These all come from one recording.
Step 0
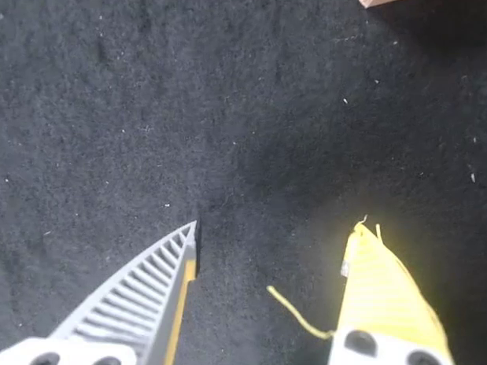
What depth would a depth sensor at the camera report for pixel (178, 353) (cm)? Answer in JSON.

{"result_cm": 17.1}

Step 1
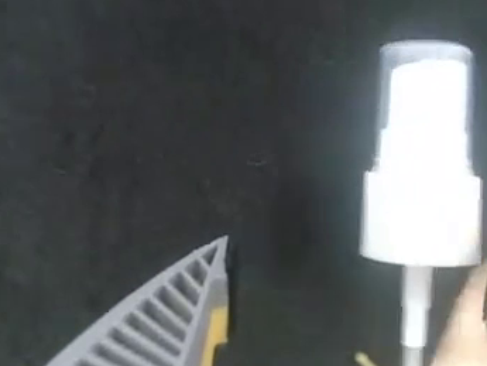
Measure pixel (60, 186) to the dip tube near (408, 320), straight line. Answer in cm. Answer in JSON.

{"result_cm": 8.1}

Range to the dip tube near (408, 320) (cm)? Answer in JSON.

{"result_cm": 13.0}

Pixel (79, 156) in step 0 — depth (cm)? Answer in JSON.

{"result_cm": 16.4}

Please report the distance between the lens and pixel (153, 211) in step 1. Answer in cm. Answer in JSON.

{"result_cm": 14.5}

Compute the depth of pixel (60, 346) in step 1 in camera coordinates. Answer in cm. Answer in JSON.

{"result_cm": 14.7}

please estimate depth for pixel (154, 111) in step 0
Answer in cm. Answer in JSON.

{"result_cm": 15.8}

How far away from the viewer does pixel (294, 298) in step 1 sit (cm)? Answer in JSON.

{"result_cm": 14.3}

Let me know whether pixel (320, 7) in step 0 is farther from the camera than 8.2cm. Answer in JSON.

{"result": true}

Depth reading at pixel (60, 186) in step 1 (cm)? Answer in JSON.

{"result_cm": 14.6}

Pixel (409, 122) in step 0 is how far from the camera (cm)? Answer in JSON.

{"result_cm": 14.7}

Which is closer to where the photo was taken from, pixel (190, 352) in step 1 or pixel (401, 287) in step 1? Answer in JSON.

{"result": "pixel (190, 352) in step 1"}

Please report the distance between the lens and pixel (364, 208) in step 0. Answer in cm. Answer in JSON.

{"result_cm": 15.3}

